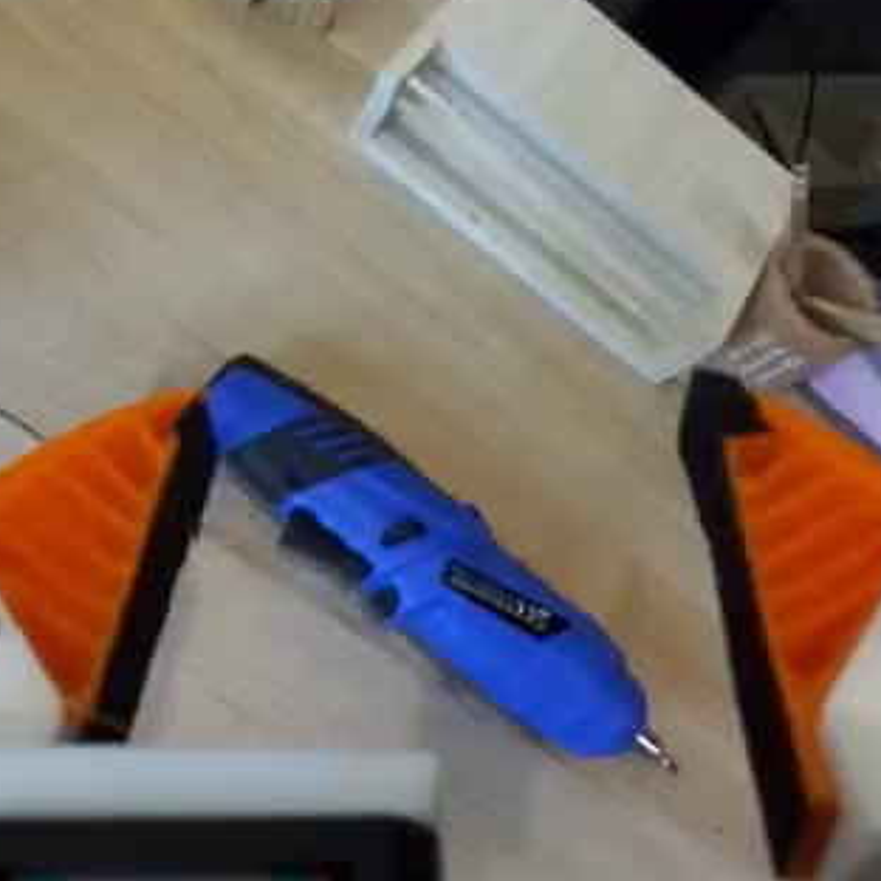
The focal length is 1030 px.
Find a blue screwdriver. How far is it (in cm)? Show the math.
Position in the image: (379, 526)
Edges: (401, 630), (484, 520)
Span in pixels = sqrt((484 - 401)^2 + (630 - 520)^2) = 138 px
Physical span ≈ 5.0 cm
Depth = focal length * physical span / span in pixels = 1030 * 5.0 / 138 = 37.3 cm
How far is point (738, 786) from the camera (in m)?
0.42
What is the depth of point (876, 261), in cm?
177.6
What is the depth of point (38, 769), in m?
0.10
